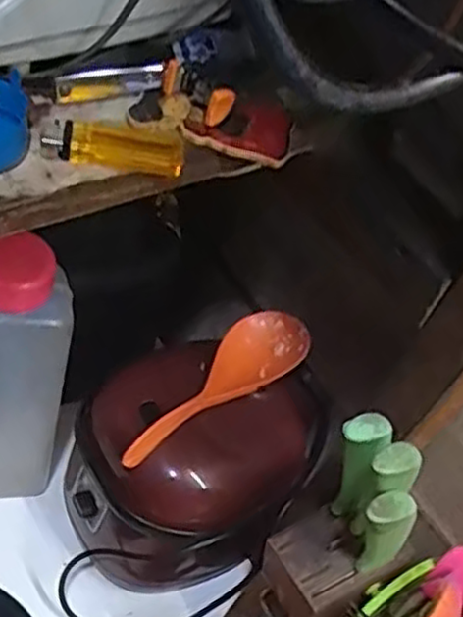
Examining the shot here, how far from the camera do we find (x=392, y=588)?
52.0cm

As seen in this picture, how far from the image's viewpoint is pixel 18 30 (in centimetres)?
44.1

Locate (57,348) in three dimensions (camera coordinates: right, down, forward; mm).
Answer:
(-135, 31, 545)

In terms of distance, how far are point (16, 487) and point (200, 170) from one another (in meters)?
0.37

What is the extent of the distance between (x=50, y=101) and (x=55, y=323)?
0.15 m

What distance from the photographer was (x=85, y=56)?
469 mm

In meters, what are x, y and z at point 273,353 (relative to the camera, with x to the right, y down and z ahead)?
(0.032, 0.040, 0.608)

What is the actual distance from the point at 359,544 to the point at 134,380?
21.7 cm

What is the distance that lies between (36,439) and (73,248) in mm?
174

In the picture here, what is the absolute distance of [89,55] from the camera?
1.538ft

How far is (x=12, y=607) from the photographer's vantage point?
571 millimetres

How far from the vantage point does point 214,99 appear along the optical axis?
1.474ft

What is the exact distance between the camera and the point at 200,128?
1.536ft

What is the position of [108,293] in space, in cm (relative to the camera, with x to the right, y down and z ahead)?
(-11.7, -1.2, 67.6)

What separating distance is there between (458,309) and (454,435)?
144mm

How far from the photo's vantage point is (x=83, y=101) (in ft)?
1.52

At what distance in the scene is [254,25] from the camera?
0.561 feet
